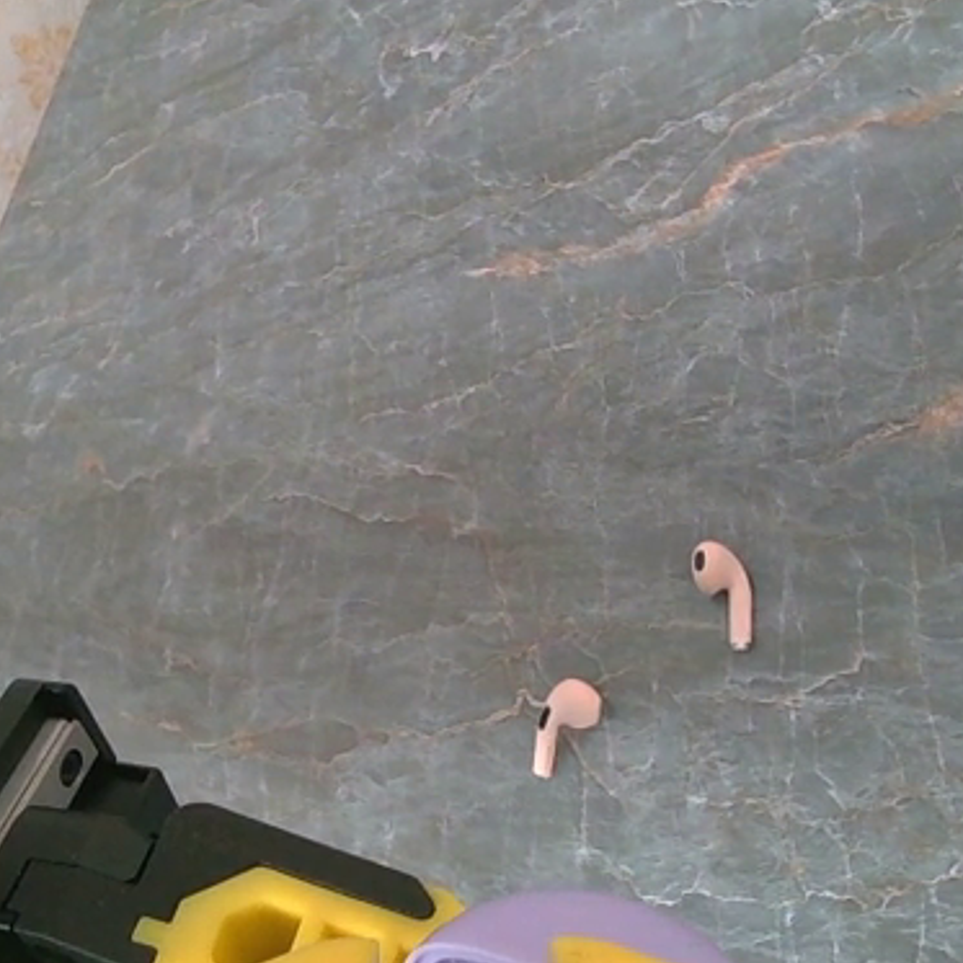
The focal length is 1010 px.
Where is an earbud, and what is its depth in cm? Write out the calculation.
Position in the image: (721, 574)
Edge pixels: (702, 542), (753, 632)
Apparent span = √((753 − 702)² + (632 − 542)²) = 103 px
Actual span ≈ 3.0 cm
Depth = focal length × actual span ÷ apparent span = 1010 × 3.0 ÷ 103 = 29.4 cm
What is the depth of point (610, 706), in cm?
31.4
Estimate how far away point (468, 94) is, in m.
0.410
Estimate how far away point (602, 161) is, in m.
0.365
